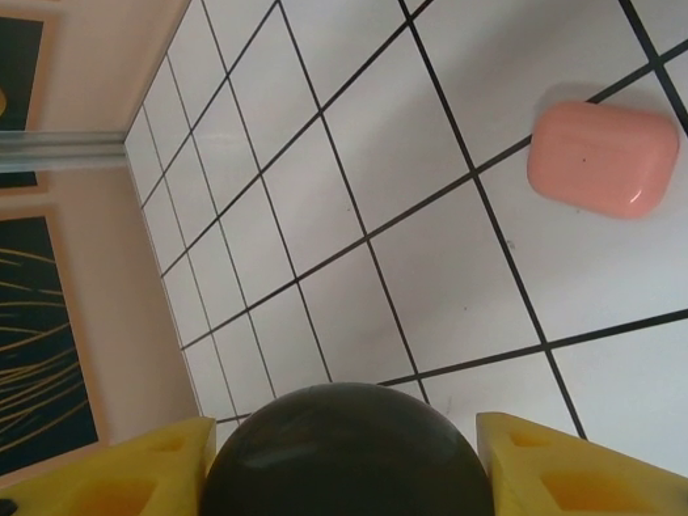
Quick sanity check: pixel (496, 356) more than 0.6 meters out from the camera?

No

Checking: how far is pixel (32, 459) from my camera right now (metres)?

0.599

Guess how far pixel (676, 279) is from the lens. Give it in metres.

0.219

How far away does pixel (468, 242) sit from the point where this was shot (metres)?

0.298

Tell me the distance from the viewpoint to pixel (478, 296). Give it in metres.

0.298

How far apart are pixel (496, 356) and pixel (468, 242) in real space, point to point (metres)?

0.067

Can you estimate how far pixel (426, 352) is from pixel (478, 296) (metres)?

0.061

